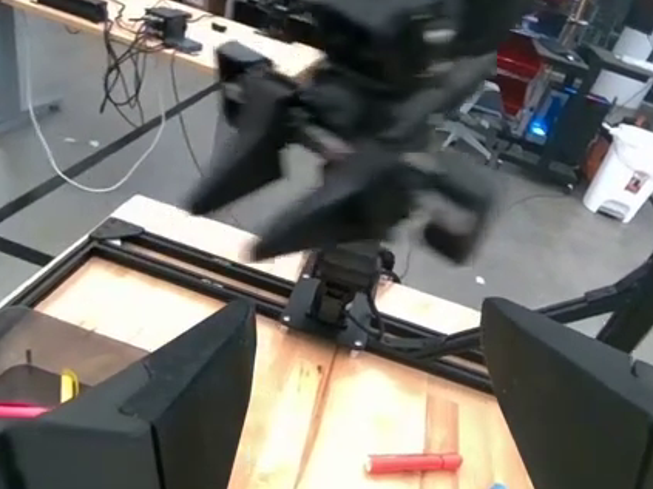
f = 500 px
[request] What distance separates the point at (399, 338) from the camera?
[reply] 0.739 m, roughly.
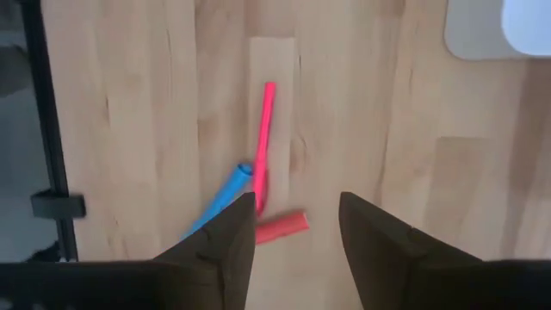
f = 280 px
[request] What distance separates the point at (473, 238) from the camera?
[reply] 0.282 m, roughly.
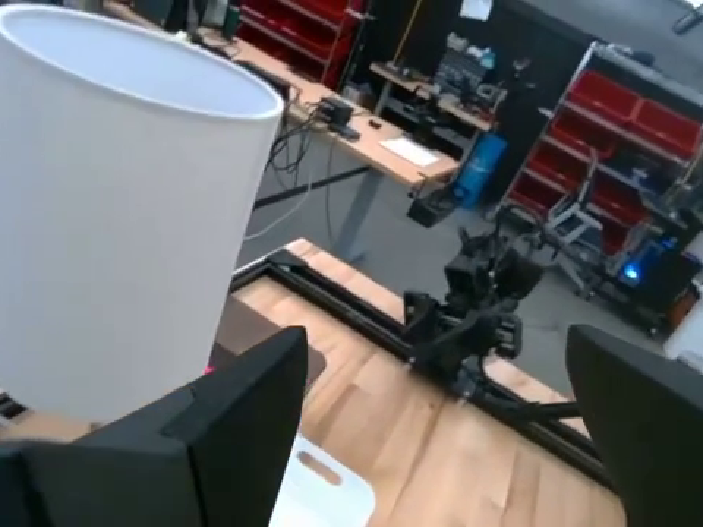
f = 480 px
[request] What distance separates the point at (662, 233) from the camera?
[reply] 3.920 m, roughly.
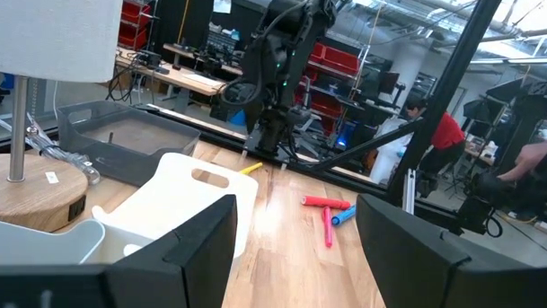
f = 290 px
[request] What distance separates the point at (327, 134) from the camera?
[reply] 4.490 m, roughly.
